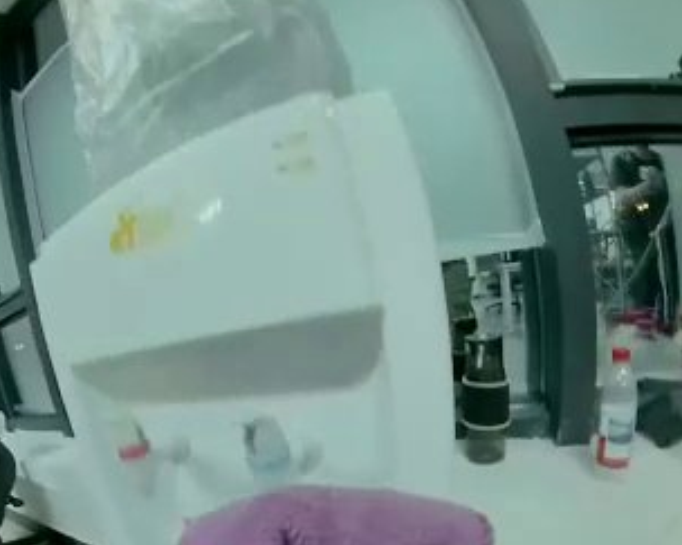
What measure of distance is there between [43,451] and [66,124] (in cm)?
129.9

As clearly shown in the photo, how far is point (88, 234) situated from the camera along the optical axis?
0.188 meters

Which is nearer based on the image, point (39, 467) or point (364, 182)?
point (364, 182)

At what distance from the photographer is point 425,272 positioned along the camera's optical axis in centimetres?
15.7

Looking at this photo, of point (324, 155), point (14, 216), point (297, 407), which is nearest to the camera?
point (324, 155)

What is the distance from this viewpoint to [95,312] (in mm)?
189

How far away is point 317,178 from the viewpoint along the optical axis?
6.37 inches

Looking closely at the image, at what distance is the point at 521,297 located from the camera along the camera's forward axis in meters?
0.810

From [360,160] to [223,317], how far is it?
0.101 m

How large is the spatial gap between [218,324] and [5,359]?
2.170 metres

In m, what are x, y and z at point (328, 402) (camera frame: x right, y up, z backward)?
(-0.004, -0.072, -0.186)

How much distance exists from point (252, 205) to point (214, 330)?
0.220 ft

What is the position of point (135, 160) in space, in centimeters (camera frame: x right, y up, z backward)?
(-16.0, 10.3, -25.4)

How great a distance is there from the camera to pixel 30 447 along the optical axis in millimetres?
855

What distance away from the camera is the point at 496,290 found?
2.698 feet

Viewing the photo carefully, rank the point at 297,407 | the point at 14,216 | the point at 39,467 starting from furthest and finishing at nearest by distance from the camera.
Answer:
the point at 14,216
the point at 39,467
the point at 297,407

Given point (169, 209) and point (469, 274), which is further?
point (469, 274)

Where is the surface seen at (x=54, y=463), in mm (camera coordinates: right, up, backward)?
(-901, -581, -708)

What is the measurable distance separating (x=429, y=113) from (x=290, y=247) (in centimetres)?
77.8

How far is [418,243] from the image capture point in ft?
0.528

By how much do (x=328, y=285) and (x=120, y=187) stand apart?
0.131 metres

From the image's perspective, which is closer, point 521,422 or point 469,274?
point 521,422

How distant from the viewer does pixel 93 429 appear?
205mm
